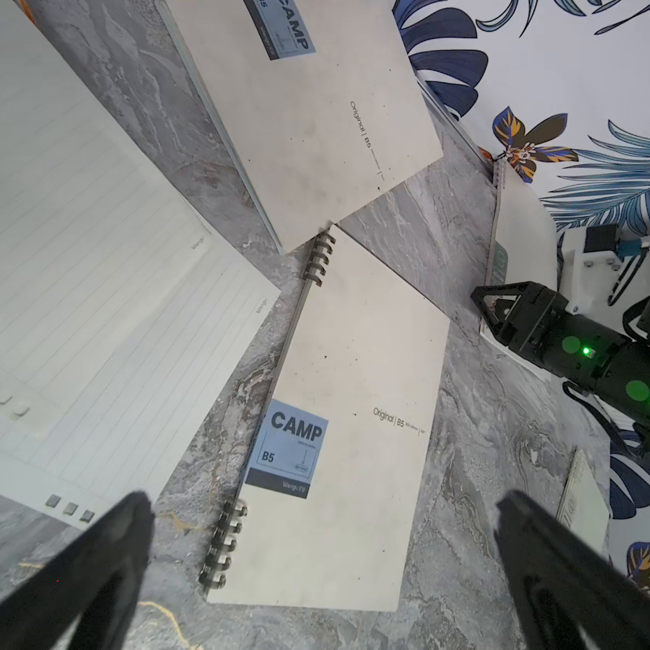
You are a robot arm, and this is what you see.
Could a small leftward step, from the camera's view, help line the gripper up with the page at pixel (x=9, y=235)? yes
If the right side of the image is trimmed away right up to the gripper, is the page removed? no
